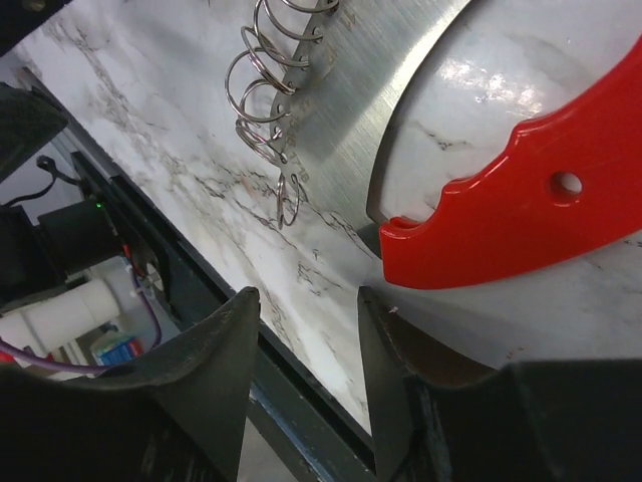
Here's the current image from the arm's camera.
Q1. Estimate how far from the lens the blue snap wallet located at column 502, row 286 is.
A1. No blue snap wallet in view, so I can't say.

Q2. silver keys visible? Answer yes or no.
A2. no

Q3. Locate the red handle with one point.
A3. column 522, row 201

